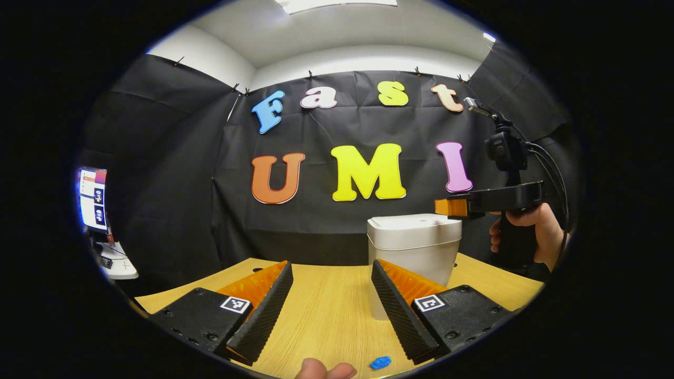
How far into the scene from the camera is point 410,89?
74.8 cm

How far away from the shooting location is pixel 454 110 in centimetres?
69.3

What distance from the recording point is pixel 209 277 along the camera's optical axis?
0.403 m

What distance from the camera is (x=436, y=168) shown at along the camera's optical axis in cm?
71.5

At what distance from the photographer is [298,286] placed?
46.8 cm

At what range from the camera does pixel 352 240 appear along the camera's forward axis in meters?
0.662

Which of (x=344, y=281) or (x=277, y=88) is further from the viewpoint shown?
(x=277, y=88)

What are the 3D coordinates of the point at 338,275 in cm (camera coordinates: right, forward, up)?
(1.7, 56.7, -35.2)

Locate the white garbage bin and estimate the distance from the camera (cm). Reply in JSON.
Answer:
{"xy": [413, 253], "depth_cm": 24.9}

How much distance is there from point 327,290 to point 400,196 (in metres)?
0.540

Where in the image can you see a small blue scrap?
(379, 362)

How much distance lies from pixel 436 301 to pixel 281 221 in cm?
73.1

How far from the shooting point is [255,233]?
72.2 centimetres

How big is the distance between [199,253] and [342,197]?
816 millimetres

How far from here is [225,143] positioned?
79.4 centimetres

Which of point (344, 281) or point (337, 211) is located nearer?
point (344, 281)

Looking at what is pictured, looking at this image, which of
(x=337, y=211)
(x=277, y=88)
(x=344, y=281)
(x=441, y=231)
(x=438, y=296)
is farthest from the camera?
(x=277, y=88)

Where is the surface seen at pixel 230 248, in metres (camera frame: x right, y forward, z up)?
(-0.561, 0.743, -0.337)

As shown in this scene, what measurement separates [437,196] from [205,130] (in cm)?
131.4
